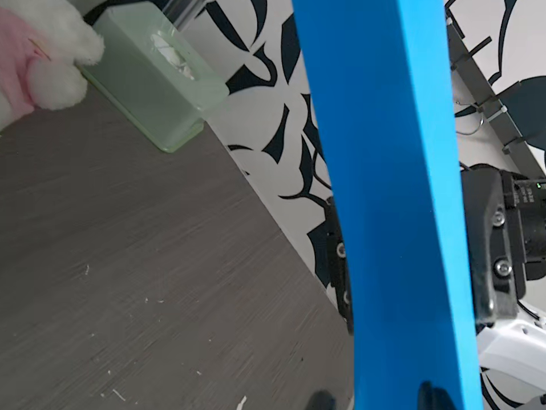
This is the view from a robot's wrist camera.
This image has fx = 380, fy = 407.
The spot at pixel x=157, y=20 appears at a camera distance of 68 centimetres.
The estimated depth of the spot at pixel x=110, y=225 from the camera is 57 centimetres.
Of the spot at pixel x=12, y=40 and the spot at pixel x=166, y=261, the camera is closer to the spot at pixel x=12, y=40.
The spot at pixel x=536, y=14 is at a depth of 50 centimetres.
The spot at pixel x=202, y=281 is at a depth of 61 centimetres.
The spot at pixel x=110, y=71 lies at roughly 65 centimetres from the camera.
